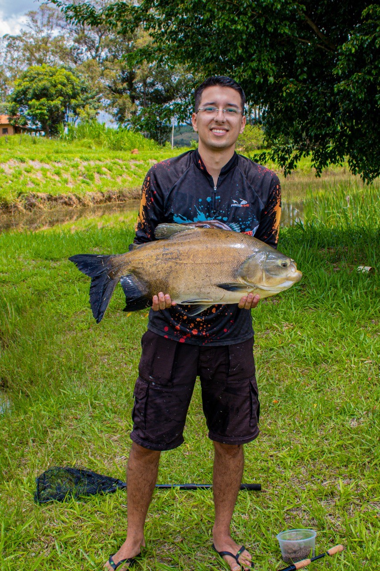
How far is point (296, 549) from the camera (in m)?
2.422
